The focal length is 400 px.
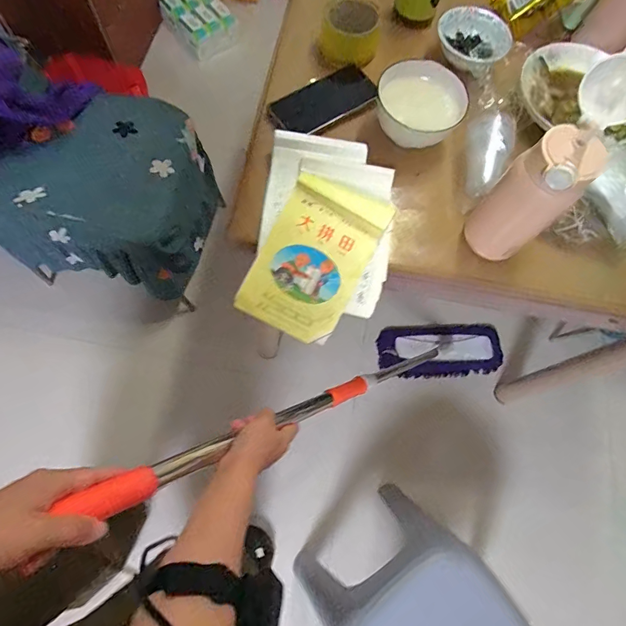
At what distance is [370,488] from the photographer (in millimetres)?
1119

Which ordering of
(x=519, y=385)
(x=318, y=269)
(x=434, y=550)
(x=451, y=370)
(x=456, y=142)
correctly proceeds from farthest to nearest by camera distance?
(x=451, y=370), (x=519, y=385), (x=434, y=550), (x=456, y=142), (x=318, y=269)

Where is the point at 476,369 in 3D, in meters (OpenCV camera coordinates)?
(0.516, 0.177, 1.260)

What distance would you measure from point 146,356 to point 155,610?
1048 mm

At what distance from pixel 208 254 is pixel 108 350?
43.5 centimetres

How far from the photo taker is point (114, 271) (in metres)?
1.049

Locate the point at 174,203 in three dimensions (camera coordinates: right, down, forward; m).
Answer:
(-0.357, -0.283, 1.029)

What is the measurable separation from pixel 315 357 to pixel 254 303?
75.8cm

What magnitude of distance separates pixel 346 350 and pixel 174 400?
556mm

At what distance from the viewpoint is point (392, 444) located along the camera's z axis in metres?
1.240

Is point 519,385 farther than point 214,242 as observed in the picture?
No

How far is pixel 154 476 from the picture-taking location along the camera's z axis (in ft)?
1.252

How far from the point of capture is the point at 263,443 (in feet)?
1.488

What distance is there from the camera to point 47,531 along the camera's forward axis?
27.8 centimetres

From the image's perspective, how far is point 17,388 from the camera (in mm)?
1180

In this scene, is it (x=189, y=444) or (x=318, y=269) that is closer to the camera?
(x=318, y=269)

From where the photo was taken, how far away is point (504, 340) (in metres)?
1.286

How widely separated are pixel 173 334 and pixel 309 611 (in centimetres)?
85.6

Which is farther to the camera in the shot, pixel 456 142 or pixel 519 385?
pixel 519 385

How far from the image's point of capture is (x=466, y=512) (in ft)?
4.003

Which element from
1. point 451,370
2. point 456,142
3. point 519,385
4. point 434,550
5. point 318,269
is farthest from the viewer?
point 451,370

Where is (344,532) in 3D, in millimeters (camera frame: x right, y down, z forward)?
(84, 575, 1046)

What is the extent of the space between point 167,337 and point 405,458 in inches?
33.18
